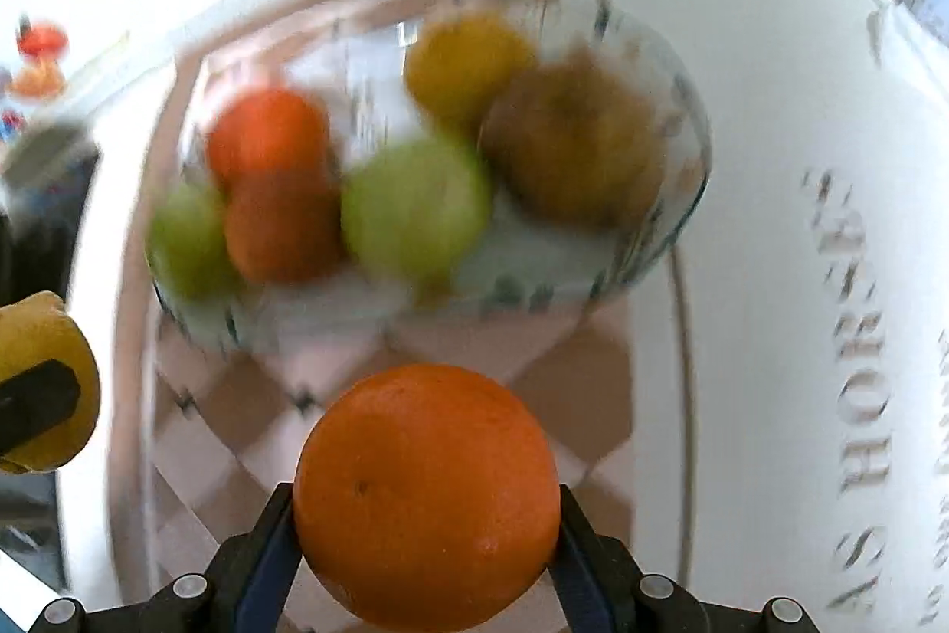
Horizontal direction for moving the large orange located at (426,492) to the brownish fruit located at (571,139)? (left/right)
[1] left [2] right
[2]
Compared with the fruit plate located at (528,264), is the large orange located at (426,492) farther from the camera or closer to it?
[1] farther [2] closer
[2]
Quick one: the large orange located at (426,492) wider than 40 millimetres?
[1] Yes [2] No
[1]
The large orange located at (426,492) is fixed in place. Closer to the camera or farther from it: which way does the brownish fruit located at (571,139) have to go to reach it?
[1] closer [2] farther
[1]
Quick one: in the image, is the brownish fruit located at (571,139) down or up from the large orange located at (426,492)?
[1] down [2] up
[2]
